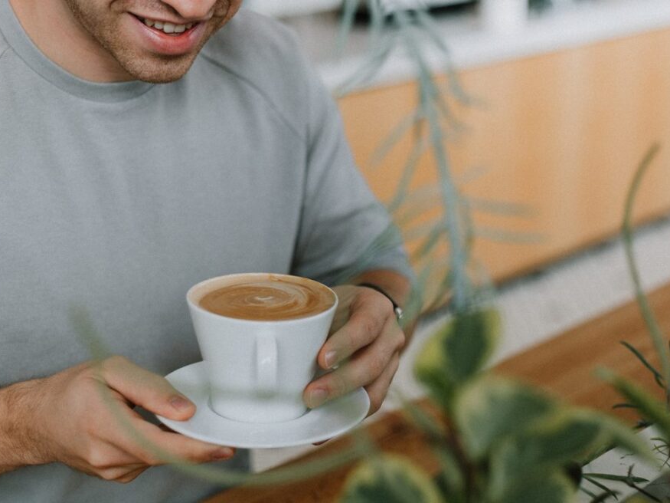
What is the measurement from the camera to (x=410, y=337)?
1064mm

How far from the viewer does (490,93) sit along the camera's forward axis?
2.86 meters

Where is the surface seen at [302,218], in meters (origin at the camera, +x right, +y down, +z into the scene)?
(-0.05, -0.05, 1.26)

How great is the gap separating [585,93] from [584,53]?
14cm

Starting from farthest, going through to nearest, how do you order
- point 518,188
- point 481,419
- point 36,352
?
point 518,188
point 36,352
point 481,419

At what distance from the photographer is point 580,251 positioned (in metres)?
3.32

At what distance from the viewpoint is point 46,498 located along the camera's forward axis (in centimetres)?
103

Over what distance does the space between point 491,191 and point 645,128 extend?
0.80m

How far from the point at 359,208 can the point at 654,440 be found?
2.16 feet

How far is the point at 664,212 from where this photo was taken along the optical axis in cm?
348

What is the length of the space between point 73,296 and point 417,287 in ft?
2.66

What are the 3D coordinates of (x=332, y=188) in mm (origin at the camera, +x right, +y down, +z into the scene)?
(-3, -88, 1232)

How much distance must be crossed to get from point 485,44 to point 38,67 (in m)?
2.04

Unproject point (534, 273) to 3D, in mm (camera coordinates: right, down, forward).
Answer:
(724, 79, 3190)

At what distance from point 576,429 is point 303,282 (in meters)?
0.50

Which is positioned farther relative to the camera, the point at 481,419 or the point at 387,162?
the point at 387,162

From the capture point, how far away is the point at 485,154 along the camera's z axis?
2.90m

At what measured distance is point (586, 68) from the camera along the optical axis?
10.2 ft

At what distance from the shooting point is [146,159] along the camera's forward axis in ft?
3.58

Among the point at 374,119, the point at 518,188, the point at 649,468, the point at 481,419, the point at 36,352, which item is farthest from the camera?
the point at 518,188

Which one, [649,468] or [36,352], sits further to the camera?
[36,352]

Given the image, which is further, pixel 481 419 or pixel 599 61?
pixel 599 61

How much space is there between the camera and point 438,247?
0.29 metres
